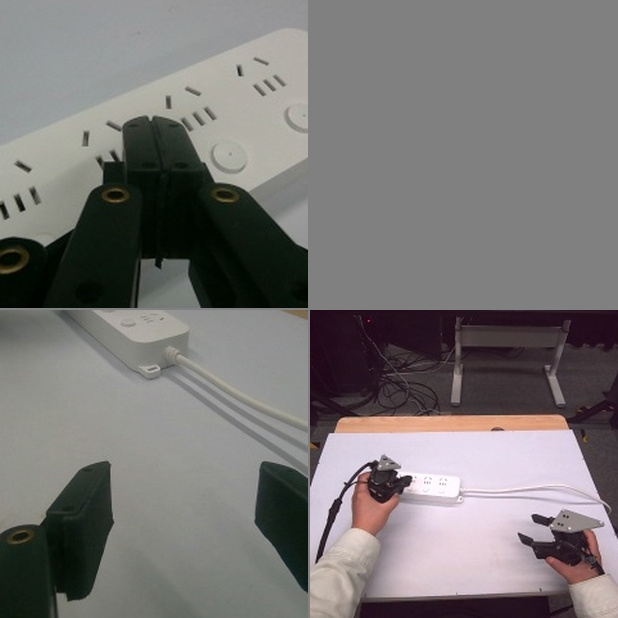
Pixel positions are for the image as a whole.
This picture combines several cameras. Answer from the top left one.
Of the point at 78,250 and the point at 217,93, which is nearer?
the point at 78,250

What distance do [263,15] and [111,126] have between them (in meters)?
0.161

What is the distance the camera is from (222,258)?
2.64 inches

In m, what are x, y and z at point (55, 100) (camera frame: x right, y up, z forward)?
(-0.057, 0.031, 0.185)

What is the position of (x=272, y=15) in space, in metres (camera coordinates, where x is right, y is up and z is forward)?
(0.084, 0.099, 0.240)

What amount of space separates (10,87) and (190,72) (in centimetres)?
10.6

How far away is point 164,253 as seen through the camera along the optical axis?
0.088 meters

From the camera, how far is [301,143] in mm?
148

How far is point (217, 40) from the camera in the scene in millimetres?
222

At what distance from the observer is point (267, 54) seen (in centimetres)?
17.4

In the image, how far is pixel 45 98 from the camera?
0.608 feet

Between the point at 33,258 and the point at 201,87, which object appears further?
the point at 201,87

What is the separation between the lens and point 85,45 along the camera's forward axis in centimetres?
21.0

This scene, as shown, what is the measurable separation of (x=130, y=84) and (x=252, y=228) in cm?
14.4

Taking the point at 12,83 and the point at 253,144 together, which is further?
the point at 12,83

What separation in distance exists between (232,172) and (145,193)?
6.2 cm

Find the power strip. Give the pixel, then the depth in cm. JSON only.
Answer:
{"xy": [290, 78], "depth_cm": 16.7}

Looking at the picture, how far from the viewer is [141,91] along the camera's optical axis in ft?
0.506
